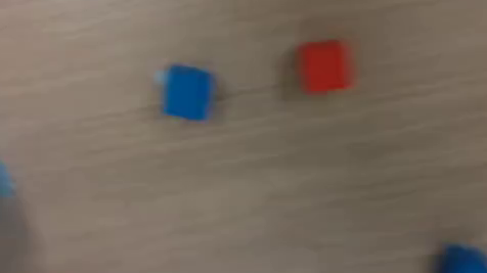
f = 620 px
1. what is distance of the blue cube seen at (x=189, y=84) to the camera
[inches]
13.8 inches
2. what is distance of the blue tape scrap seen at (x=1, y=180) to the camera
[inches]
15.5 inches
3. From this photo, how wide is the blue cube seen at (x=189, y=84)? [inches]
1.1 inches
